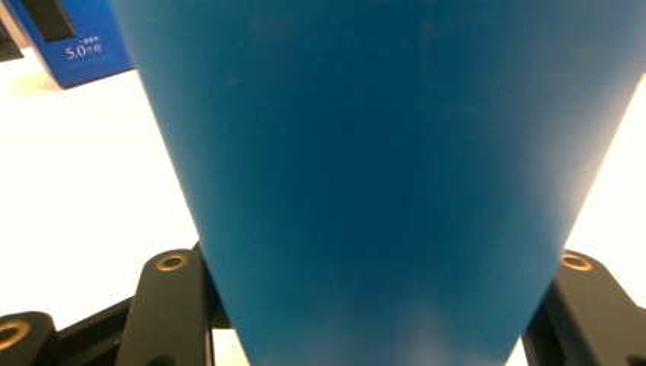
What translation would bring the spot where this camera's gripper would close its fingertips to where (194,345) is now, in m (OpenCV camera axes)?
(-0.030, 0.021, -0.057)

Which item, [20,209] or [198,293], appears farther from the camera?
[20,209]

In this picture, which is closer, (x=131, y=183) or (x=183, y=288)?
(x=183, y=288)

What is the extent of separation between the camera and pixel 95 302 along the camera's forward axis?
0.466ft

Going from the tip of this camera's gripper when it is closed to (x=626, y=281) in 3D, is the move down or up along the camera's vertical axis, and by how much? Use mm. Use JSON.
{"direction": "down", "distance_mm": 34}

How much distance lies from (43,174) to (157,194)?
94mm

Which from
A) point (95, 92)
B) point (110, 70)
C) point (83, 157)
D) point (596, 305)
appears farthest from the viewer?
point (110, 70)

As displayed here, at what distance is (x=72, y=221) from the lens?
0.600 feet

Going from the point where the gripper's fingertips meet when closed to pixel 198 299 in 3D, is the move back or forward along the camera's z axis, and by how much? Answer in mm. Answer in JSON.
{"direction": "back", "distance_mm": 46}

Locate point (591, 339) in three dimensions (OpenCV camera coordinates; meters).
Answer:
(0.044, 0.025, 0.053)

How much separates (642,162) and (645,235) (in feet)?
0.215

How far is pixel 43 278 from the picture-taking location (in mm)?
154

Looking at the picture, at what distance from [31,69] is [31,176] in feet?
0.950

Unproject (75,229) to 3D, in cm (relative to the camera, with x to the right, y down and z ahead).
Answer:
(-13.4, 2.6, 17.8)

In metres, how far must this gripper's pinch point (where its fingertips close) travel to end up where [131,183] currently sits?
0.159

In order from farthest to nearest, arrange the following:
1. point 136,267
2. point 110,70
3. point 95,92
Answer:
point 110,70 → point 95,92 → point 136,267

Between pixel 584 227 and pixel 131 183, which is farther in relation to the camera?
pixel 131 183

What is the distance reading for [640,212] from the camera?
0.533ft

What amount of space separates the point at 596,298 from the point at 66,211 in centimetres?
23.9

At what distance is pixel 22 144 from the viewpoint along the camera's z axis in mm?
257

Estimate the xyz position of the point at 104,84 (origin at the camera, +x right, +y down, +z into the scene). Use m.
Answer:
(-0.230, -0.103, 0.347)

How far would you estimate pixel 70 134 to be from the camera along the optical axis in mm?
263

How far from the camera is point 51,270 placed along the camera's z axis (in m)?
0.158

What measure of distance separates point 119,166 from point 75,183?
0.088 feet

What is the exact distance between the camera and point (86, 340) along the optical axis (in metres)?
0.069

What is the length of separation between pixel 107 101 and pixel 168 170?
6.12 inches

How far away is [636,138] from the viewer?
0.691 ft
